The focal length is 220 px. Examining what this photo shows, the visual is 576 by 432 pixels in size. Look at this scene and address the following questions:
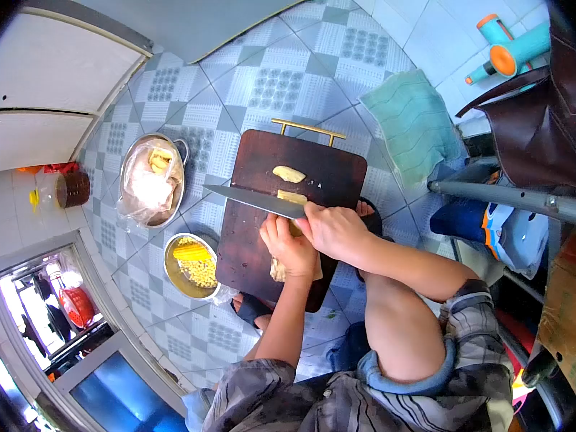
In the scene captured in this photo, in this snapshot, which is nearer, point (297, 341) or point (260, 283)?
point (297, 341)

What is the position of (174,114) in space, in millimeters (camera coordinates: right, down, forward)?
(-374, -339, 610)

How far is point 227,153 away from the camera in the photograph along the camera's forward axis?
1.999 feet

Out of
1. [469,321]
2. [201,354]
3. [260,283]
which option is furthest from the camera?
[201,354]

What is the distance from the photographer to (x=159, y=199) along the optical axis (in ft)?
1.960

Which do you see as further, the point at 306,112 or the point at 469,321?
the point at 306,112

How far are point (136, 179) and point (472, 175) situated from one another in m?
0.947

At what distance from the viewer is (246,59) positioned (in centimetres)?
54.6

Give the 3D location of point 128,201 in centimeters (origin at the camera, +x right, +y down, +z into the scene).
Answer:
(-52.6, -5.3, 59.6)

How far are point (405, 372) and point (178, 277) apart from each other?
74.3cm

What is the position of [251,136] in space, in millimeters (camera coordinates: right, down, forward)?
(-73, -159, 421)

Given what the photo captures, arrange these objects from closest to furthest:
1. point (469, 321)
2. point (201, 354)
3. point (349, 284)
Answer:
point (469, 321) < point (349, 284) < point (201, 354)

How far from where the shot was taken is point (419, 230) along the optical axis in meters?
0.553

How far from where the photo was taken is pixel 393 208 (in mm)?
555

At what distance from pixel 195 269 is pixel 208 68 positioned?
0.667 m

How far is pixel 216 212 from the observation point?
0.645m

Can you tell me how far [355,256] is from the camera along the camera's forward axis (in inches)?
12.81

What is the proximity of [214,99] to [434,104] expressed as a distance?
2.154 feet

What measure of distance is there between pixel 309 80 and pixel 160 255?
76.5cm

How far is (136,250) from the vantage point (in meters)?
0.735

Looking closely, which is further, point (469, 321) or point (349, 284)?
point (349, 284)

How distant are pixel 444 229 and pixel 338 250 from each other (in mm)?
313

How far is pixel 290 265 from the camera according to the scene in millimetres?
402
